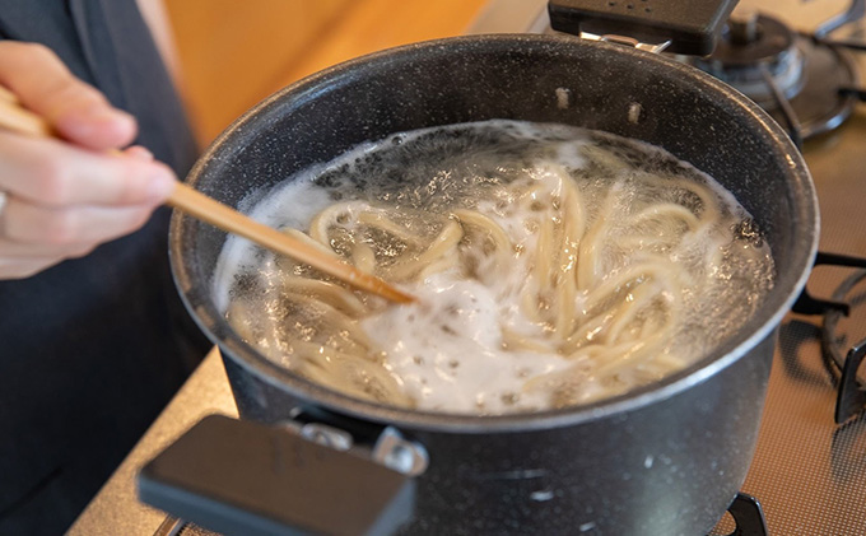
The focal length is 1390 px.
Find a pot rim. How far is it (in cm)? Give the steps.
Location: (541, 416)
Edges: (180, 289), (816, 243)
Size in pixels = sqrt((816 - 180)^2 + (289 - 243)^2) = 638 px
Physical size ≈ 22.0 cm
Depth = focal length * physical size / size in pixels = 1390 * 22.0 / 638 = 47.9 cm
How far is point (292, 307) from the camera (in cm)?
61.4
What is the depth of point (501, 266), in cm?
63.1
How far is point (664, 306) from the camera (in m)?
0.59
